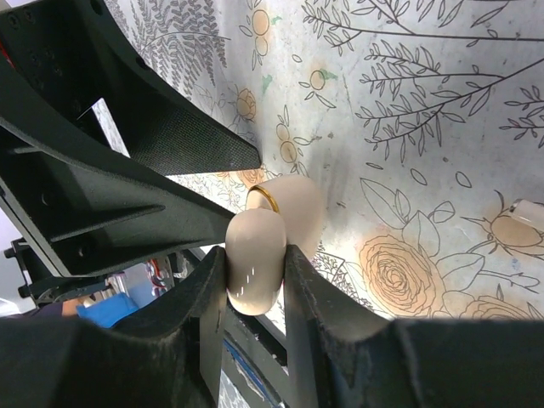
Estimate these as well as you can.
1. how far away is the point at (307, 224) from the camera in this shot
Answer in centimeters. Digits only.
14.9
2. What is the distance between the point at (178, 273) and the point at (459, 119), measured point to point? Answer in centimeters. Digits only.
35.9
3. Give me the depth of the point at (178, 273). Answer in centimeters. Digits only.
41.4
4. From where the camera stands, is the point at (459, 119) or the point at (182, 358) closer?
point at (182, 358)
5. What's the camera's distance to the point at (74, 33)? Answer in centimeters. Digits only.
17.2
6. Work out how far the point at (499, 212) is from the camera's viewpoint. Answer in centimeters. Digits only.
11.2
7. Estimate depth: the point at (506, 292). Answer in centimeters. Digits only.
11.9
